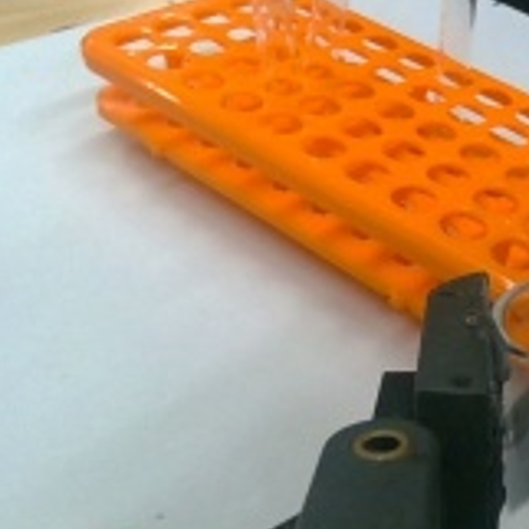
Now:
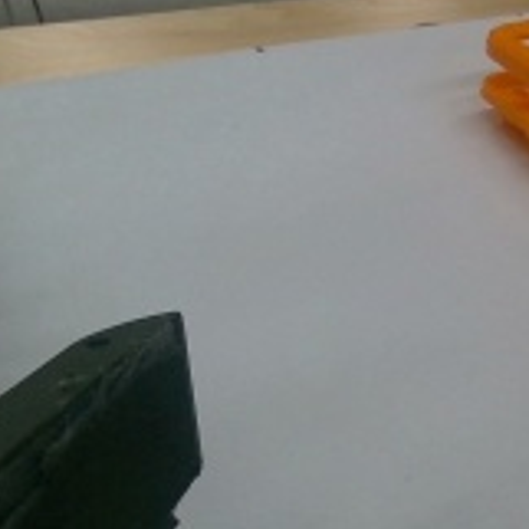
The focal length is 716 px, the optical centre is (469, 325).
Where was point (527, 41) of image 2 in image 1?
[131, 43]
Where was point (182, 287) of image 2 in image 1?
out of view
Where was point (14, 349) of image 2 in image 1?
out of view
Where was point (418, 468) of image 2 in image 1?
out of view
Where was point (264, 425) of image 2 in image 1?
out of view
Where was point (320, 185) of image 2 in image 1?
out of view
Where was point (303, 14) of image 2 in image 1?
out of view
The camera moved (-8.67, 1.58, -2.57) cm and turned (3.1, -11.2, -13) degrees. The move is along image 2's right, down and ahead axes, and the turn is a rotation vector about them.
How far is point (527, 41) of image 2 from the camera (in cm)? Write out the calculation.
Same point in image 1: (131, 43)
Lens distortion: small
Without the rotation = (131, 43) rotated by (-3.1, 11.2, 13) degrees = (354, 54)
Shift in x = 354 - 527 = -173 px
Pixels from centre = 354 - 469 = -115 px
Depth = (focal length * move right - pixels from centre * move ahead) / shift = (716 * (-8.67) - (-115) * (-2.57)) / (-173) = (-6207.72 - 295.55) / (-173) = -6503.27 / (-173) = 37.6 cm
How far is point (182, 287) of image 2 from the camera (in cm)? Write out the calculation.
Same point in image 1: out of view, so can't triangulate
Estimated depth ~ 26.8 cm
